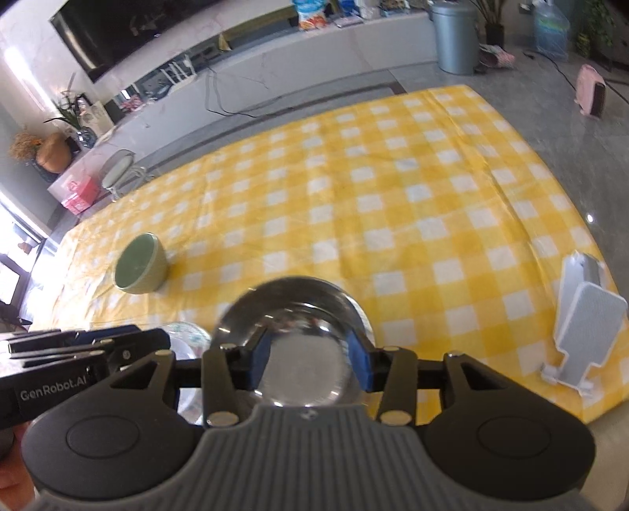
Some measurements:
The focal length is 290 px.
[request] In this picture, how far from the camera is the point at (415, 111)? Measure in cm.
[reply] 43.5 cm.
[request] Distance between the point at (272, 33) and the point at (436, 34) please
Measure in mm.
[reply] 953 mm.
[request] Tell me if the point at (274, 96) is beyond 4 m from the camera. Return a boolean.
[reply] False
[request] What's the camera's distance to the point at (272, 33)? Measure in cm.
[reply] 135.9 cm.
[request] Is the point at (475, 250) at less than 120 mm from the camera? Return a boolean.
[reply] False
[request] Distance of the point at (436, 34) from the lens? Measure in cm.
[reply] 107.6 cm.
